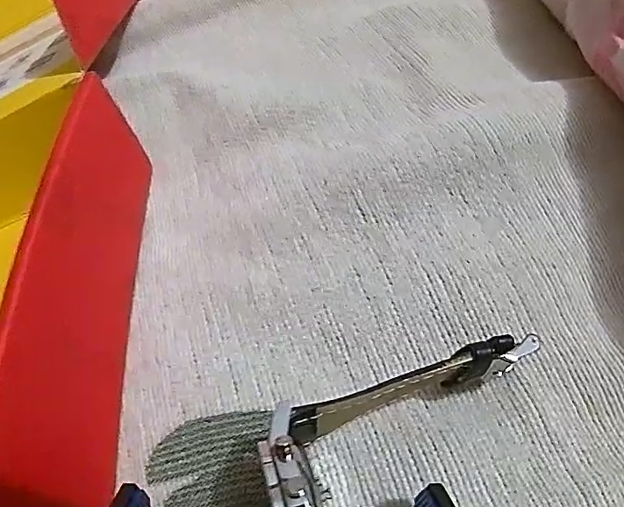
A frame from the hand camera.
Query: depth from camera for the spot at pixel (205, 384)
Result: Around 0.155 meters
Query: When you look at this picture and think about how far things are from the camera, which would you say is nearer, the spot at pixel (161, 349) or the spot at pixel (1, 29)?
Result: The spot at pixel (161, 349)
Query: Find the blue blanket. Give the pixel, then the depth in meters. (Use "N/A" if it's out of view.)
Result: N/A
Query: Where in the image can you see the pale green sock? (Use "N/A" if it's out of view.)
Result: N/A
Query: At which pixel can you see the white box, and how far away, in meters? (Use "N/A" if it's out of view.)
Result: N/A
